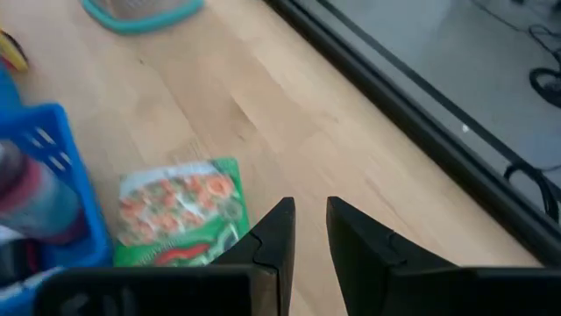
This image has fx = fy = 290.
> Looking at this photo, what's the depth of the green pouch at pixel (180,211)?
161 mm
> How far off is point (513,71) from whoever took this picture?
1664 mm
> Find the depth of point (354,73).
279 mm
> Need depth of point (386,244) from the camera.
66 mm
> Find how much deeper point (247,85) is than point (408,200) in this image.
54 mm
